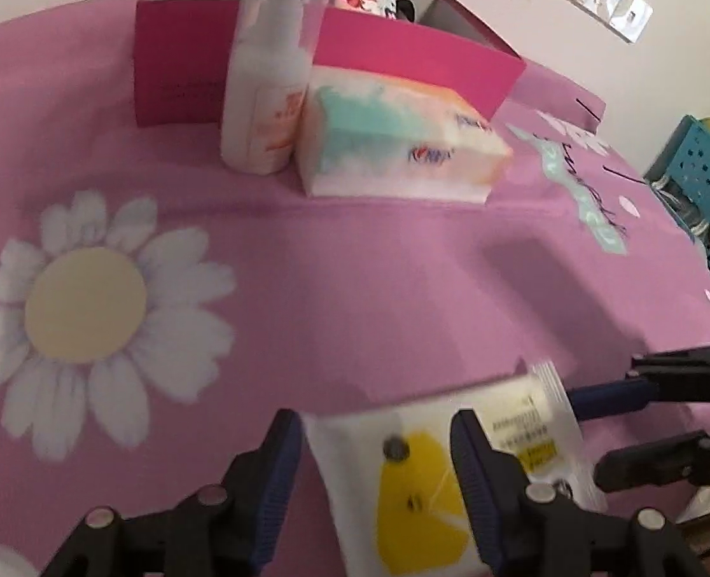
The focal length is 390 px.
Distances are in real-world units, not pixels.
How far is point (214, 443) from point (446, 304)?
0.428 feet

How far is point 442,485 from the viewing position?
12.9 cm

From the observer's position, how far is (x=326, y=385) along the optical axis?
15.3cm

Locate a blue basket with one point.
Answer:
(703, 166)

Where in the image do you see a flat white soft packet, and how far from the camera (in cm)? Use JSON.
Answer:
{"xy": [410, 497], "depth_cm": 12.4}

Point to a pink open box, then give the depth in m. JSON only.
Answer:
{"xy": [423, 51], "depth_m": 0.234}

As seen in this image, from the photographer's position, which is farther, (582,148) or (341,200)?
(582,148)

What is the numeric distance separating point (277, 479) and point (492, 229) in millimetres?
216

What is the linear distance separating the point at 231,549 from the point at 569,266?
275 millimetres

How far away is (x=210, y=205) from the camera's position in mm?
192

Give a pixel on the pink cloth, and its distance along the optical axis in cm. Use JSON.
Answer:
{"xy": [327, 280], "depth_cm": 18.6}

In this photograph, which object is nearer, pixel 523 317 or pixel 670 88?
pixel 523 317

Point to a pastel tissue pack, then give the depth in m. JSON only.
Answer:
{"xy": [401, 140], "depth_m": 0.194}

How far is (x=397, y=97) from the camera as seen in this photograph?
205mm

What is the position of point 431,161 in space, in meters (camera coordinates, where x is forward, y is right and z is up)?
(0.212, 0.043, 0.073)

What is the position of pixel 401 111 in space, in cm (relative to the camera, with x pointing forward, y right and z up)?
(19.8, 2.4, 9.8)

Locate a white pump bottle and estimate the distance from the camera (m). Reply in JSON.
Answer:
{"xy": [264, 96], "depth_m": 0.180}

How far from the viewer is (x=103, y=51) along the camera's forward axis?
28.0 centimetres

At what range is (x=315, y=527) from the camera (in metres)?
0.117

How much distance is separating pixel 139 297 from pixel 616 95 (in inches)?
30.89

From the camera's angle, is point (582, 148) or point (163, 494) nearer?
point (163, 494)

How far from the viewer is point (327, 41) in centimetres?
21.1

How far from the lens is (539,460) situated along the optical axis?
5.63 inches
